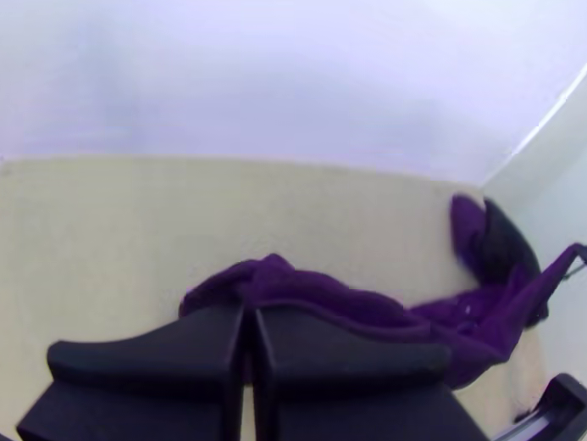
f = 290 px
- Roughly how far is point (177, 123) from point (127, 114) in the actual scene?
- 0.10 m.
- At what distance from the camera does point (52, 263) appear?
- 0.26 m.
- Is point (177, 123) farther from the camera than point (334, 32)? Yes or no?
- Yes.
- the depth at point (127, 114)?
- 0.44 m.
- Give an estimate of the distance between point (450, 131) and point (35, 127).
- 1.00 m.
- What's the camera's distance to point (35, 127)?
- 0.38 m.
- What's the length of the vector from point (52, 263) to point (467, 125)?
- 0.98 m.
